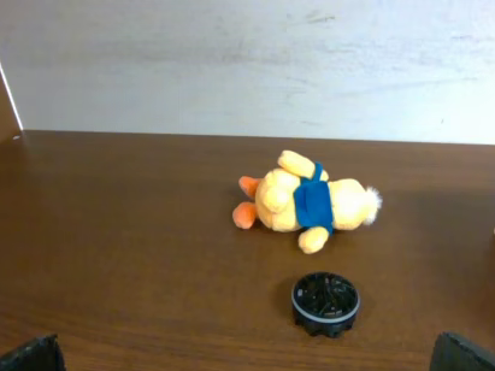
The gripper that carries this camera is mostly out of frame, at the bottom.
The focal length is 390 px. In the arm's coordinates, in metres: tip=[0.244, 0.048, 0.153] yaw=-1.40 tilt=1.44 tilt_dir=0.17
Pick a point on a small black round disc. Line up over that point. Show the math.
Small black round disc: at (324, 294)
Spot straight below the gripper: below the picture
Gap right in the picture: about 0.053 m
Gap up in the picture: about 0.161 m
Picture right, in the arm's axes = (cos(yaw), sin(yaw)) = (cos(-1.40), sin(-1.40)) = (0.170, -0.985)
Picture up, in the arm's axes = (-sin(yaw), cos(yaw)) = (0.985, 0.170)
Move = gap right * picture right + gap up * picture up = 0.053 * (0.170, -0.985) + 0.161 * (0.985, 0.170) = (0.168, -0.025) m
Target = tip + move = (0.244, 0.048) + (0.168, -0.025) = (0.412, 0.023) m
Length of the move = sqrt(0.168^2 + (-0.025)^2) = 0.170 m
Lined up to begin with (within 0.02 m)? 0.170 >= 0.02, so no
